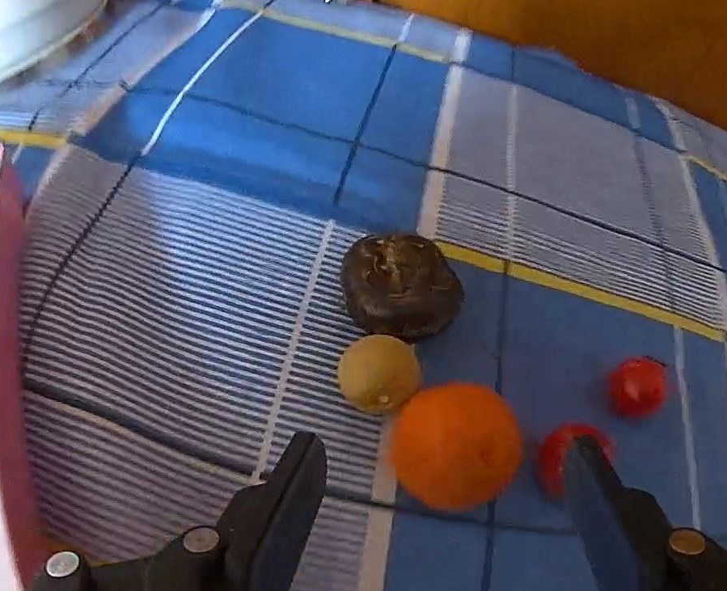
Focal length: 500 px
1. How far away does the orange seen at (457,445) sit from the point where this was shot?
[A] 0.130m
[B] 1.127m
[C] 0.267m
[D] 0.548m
A
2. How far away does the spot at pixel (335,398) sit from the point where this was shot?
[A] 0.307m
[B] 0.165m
B
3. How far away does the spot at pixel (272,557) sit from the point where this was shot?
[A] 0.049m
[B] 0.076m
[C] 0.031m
B
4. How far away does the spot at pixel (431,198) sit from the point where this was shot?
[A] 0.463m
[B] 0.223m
B
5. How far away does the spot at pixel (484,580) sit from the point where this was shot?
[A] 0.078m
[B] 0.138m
B
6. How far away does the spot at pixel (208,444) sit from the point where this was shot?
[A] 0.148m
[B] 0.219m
A
